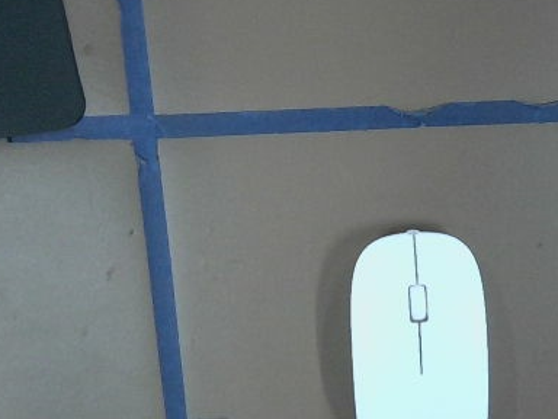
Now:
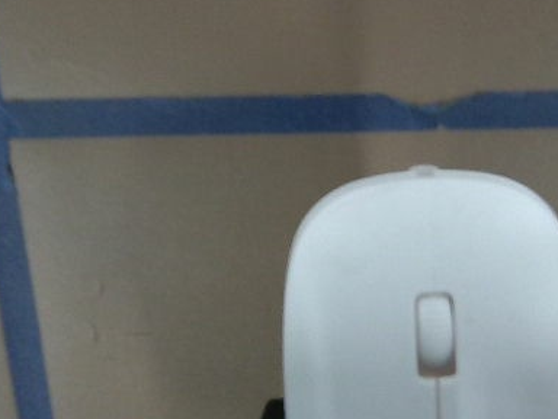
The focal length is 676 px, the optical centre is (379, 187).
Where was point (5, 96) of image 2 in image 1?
[155, 112]
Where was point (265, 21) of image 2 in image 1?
[312, 62]
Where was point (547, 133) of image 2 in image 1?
[490, 128]
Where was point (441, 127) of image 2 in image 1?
[423, 125]
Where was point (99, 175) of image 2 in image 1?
[211, 159]
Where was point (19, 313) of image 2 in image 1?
[159, 248]
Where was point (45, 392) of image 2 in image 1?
[174, 301]
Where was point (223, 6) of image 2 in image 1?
[287, 54]
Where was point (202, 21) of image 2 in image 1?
[275, 63]
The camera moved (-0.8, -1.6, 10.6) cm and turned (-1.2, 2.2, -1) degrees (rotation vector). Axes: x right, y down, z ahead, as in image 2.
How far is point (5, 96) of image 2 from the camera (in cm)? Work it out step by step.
In image 1: (155, 112)
Lens distortion: small
Without the rotation = (155, 112) rotated by (1.2, -2.2, 1) degrees = (127, 92)
Disparity in x = 127 - 5 = 122 px
Pixels from centre = 127 - 379 = -252 px
Depth = (focal length * move right - pixels from centre * move ahead) / disparity = (676 * (-0.8) - (-252) * 10.6) / 122 = (-540.8 - (-2671.2)) / 122 = 2130.4 / 122 = 17.5 cm
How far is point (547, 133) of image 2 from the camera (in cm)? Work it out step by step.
In image 1: (490, 128)
Lens distortion: small
Without the rotation = (490, 128) rotated by (1.2, -2.2, 1) degrees = (465, 116)
Disparity in x = 465 - 547 = -82 px
Pixels from centre = 465 - 379 = 86 px
Depth = (focal length * move right - pixels from centre * move ahead) / disparity = (676 * (-0.8) - 86 * 10.6) / (-82) = (-540.8 - 911.6) / (-82) = -1452.4 / (-82) = 17.7 cm
